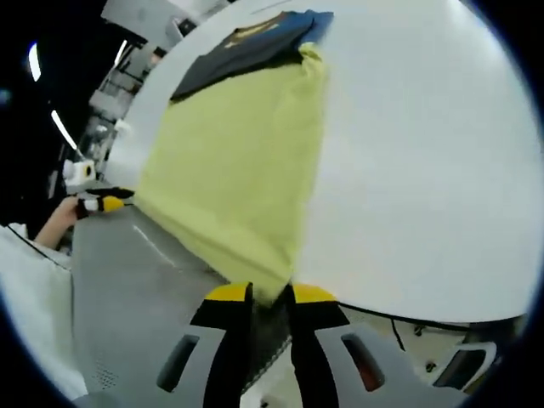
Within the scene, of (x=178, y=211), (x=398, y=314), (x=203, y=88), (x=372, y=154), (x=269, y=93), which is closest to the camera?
(x=398, y=314)

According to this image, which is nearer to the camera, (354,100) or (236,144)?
(354,100)

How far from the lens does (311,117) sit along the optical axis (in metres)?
0.128

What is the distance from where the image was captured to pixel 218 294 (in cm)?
9.2

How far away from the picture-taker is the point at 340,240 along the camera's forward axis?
0.343 ft

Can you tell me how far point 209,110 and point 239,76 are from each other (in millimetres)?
63

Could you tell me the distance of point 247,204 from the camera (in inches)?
5.80

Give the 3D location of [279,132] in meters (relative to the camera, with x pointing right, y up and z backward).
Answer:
(0.009, 0.060, -0.141)

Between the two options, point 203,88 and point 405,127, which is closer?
point 405,127

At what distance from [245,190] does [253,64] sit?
17.1 centimetres

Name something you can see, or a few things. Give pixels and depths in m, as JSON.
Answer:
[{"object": "garment", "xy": [238, 161], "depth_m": 0.163}]

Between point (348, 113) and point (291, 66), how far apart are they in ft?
0.310

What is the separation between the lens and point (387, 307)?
0.258ft

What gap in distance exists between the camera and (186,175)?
0.209 m

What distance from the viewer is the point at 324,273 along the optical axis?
105 millimetres

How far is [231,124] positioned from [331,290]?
180 mm

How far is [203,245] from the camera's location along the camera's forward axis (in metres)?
0.169

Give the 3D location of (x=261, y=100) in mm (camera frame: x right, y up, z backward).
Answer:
(-7, 105, -162)
